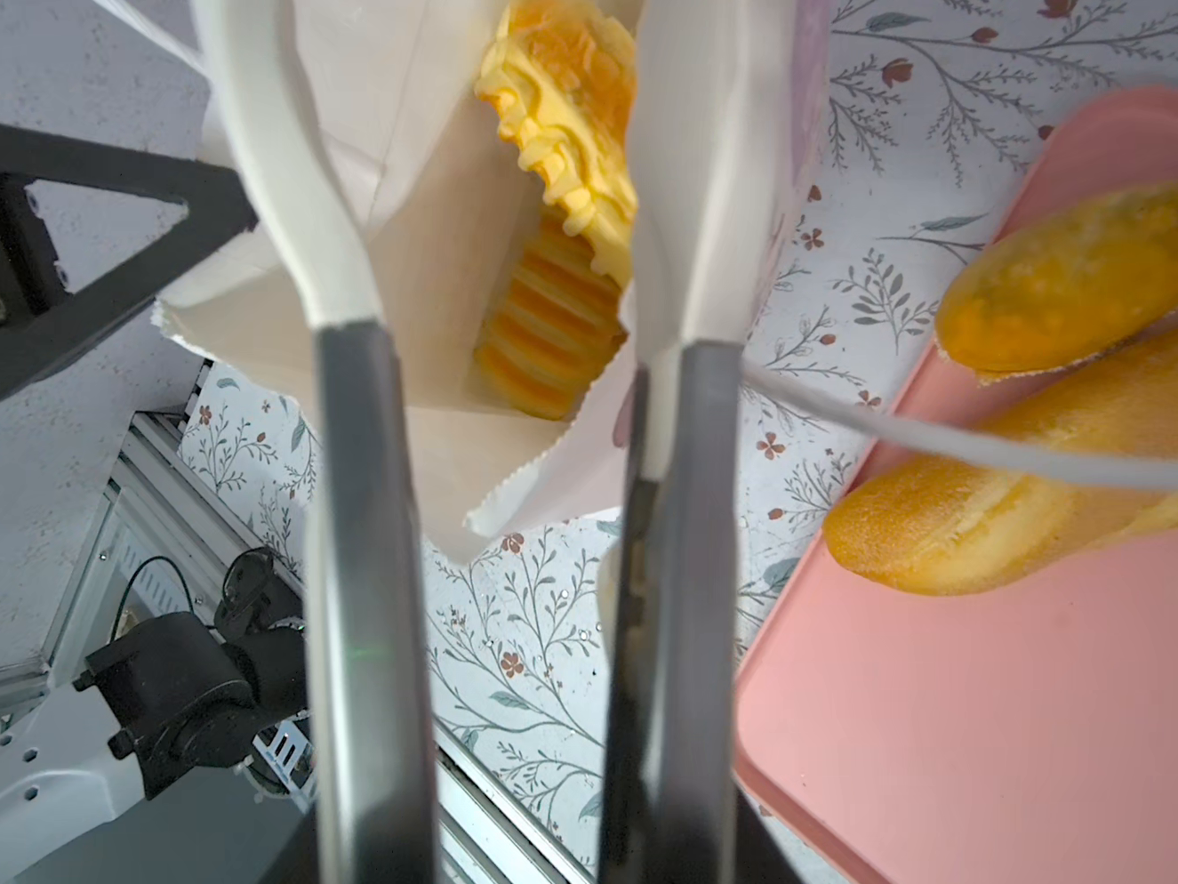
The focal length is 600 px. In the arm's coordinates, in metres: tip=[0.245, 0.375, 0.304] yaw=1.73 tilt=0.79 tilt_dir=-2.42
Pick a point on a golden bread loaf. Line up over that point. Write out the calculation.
Golden bread loaf: pixel (943, 526)
Spot straight below the gripper: (525, 725)
Gap right in the image ≈ 0.084 m
Gap up in the image ≈ 0.021 m
Image right, in the arm's axes = (cos(yaw), sin(yaw)) = (cos(1.73), sin(1.73)) = (-0.159, 0.987)
Image up, in the arm's axes = (-sin(yaw), cos(yaw)) = (-0.987, -0.159)
Move = gap right × image right + gap up × image up = 0.084 × (-0.159, 0.987) + 0.021 × (-0.987, -0.159) = (-0.034, 0.080) m
Target = tip + move = (0.245, 0.375) + (-0.034, 0.080) = (0.211, 0.455) m
Distance to move = √((-0.034)² + 0.080²) = 0.087 m
Lined up before the move (within 0.02 m)? 0.087 ≥ 0.02, so no
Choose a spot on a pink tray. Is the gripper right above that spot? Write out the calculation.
Pink tray: pixel (1085, 748)
Spot straight below the gripper: (525, 725)
Gap right in the image ≈ 0.134 m
Gap up in the image ≈ -0.072 m
Image right, in the arm's axes = (cos(yaw), sin(yaw)) = (cos(1.73), sin(1.73)) = (-0.159, 0.987)
Image up, in the arm's axes = (-sin(yaw), cos(yaw)) = (-0.987, -0.159)
Move = gap right × image right + gap up × image up = 0.134 × (-0.159, 0.987) + (-0.072) × (-0.987, -0.159) = (0.050, 0.144) m
Target = tip + move = (0.245, 0.375) + (0.050, 0.144) = (0.295, 0.519) m
Distance to move = √(0.050² + 0.144²) = 0.152 m
Lined up (within 0.02 m)? 0.152 ≥ 0.02, so no
